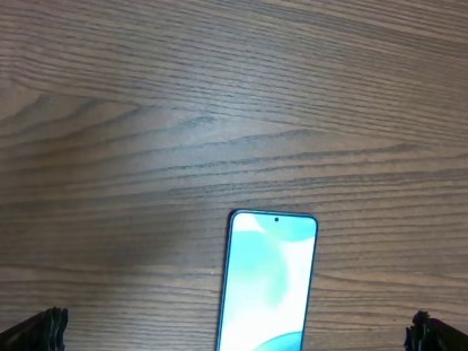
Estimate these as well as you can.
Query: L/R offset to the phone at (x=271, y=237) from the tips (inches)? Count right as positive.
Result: 1.0
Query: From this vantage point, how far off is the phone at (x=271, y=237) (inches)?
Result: 11.7
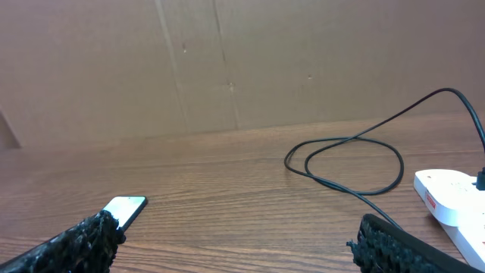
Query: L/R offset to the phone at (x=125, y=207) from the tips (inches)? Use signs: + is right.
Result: -8.0
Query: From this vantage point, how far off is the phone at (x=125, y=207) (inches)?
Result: 16.7
